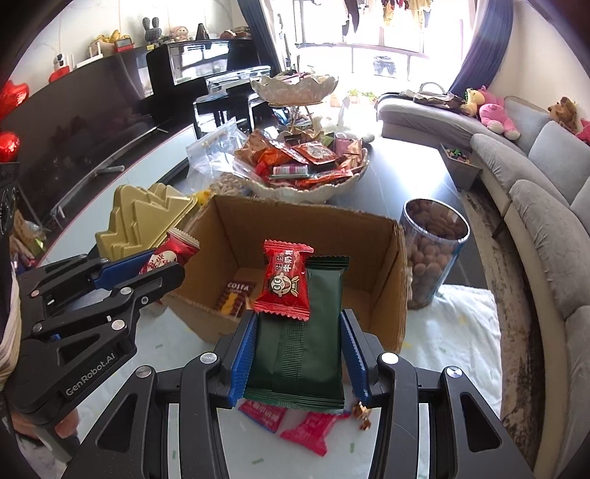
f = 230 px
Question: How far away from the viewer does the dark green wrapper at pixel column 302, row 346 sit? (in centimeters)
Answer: It's roughly 10.4 centimeters from the lens.

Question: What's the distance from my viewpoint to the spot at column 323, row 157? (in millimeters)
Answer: Roughly 430 millimeters from the viewpoint.

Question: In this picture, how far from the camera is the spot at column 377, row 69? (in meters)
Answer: 2.668 meters from the camera.

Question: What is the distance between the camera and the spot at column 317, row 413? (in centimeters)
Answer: 20.6 centimeters from the camera.

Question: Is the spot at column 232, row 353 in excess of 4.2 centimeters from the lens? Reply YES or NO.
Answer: YES

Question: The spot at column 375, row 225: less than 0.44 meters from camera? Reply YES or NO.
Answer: YES

